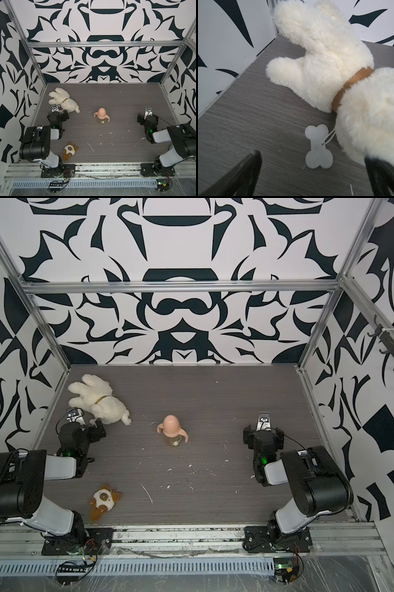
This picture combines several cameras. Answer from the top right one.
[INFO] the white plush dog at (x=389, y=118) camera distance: 6 cm
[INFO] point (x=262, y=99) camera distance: 21 cm
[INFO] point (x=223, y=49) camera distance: 29 cm
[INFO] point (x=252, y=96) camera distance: 22 cm
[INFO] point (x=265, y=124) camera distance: 18 cm
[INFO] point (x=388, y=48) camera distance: 30 cm
